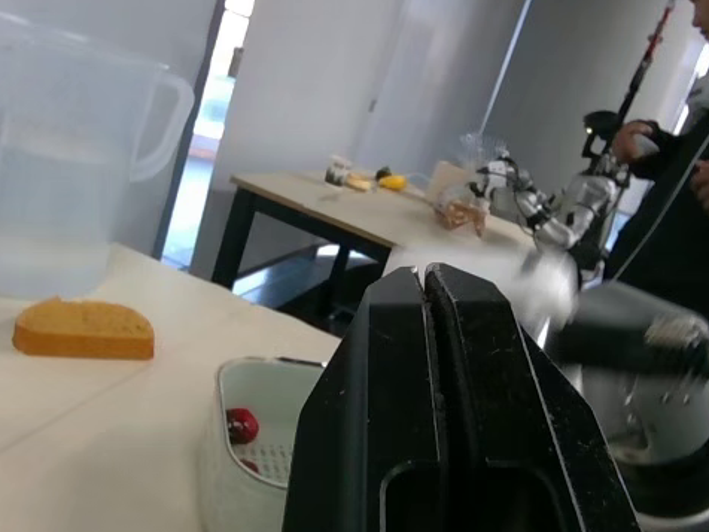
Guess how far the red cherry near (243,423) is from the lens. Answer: 44.0 cm
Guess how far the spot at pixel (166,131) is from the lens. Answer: 67.6 cm
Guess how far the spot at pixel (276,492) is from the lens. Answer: 34.6 cm
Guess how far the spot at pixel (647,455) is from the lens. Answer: 24.7 cm
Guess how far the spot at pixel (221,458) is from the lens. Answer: 35.8 cm
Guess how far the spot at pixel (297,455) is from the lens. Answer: 6.5 cm
